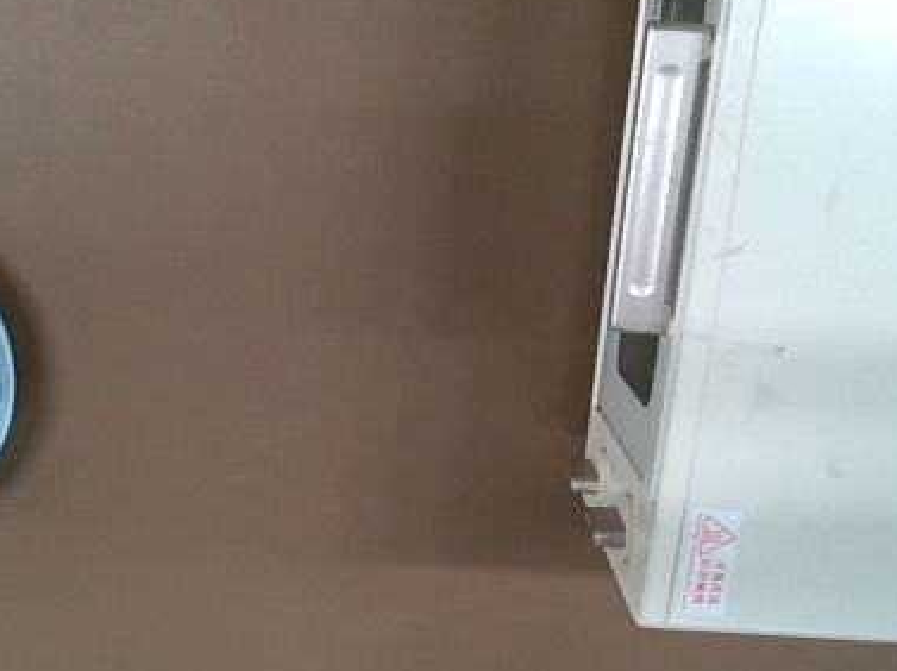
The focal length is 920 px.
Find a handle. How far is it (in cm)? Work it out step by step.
Location: (674, 51)
Opposite edges: (637, 332), (679, 25)
Apparent span = sqrt((679 - 637)**2 + (332 - 25)**2) = 310 px
Actual span ~ 13.2 cm
Depth = focal length * actual span / apparent span = 920 * 13.2 / 310 = 39.2 cm
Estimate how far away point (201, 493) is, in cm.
64.3
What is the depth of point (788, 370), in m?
0.41
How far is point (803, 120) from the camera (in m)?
0.38
